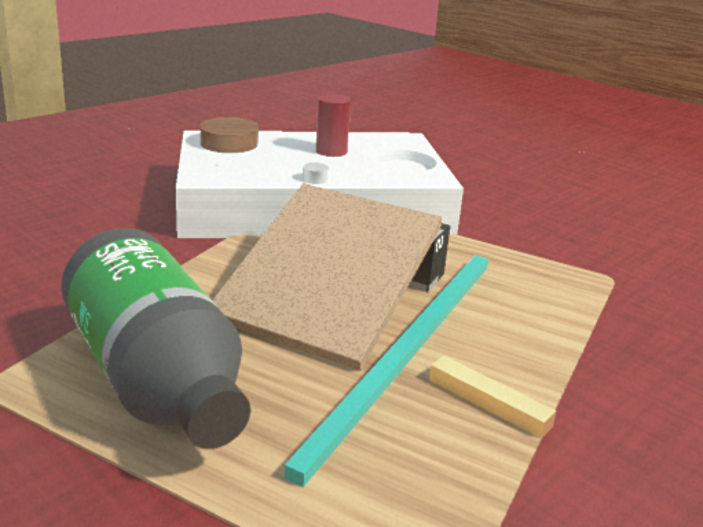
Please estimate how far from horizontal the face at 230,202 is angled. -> approximately 90 degrees
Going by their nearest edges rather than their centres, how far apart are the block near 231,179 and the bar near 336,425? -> approximately 2.0 inches
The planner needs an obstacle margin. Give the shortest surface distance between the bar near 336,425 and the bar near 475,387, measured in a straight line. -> approximately 0.6 inches
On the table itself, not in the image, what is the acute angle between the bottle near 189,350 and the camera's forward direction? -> approximately 35 degrees
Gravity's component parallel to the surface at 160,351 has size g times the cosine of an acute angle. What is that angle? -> approximately 43 degrees
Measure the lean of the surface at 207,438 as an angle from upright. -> approximately 0 degrees
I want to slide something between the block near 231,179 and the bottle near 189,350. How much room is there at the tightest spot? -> approximately 4.3 inches
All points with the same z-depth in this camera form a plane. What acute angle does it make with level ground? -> approximately 63 degrees
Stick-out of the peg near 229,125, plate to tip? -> approximately 0.6 inches
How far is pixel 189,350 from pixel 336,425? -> approximately 3.3 inches
